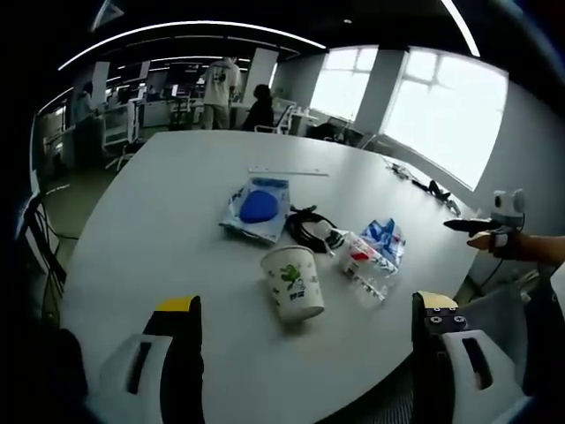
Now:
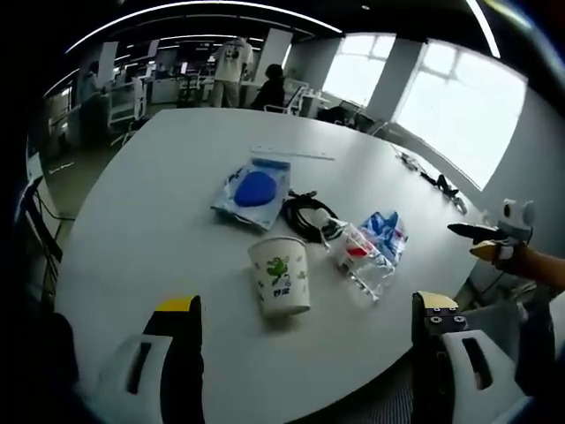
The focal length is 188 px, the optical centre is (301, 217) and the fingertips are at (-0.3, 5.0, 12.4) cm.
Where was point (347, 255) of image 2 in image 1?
[352, 260]
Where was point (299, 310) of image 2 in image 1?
[314, 312]
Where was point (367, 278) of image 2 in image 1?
[372, 280]
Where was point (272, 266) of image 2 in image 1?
[285, 273]
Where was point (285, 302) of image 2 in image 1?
[301, 304]
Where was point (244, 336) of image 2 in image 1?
[261, 342]
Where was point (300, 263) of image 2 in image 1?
[311, 269]
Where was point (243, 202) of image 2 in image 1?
[248, 219]
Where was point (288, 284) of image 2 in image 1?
[302, 288]
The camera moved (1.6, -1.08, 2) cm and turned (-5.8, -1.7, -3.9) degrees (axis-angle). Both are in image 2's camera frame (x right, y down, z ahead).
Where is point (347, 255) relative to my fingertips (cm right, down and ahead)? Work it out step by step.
Match in image 1: (352, 260)
Lens distortion: too large to triangulate
Depth by eye ~ 26.0 cm
Right of the camera ~ 6.7 cm
Down from the camera ~ 5.4 cm
From the fingertips = (right, down, depth) - fingertips = (6.7, 5.4, 26.0) - (-0.3, 5.0, 12.4) = (7.0, 0.4, 13.6) cm
Would closing now pinch that exact spot? no
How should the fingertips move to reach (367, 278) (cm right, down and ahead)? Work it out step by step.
Match in image 1: (372, 280)
Lens distortion: too large to triangulate
Depth by eye ~ 25.1 cm
Right of the camera ~ 9.7 cm
Down from the camera ~ 8.9 cm
From the fingertips = (right, down, depth) - fingertips = (9.7, 8.9, 25.1) - (-0.3, 5.0, 12.4) = (10.0, 3.9, 12.7) cm
Would closing now pinch that exact spot? no
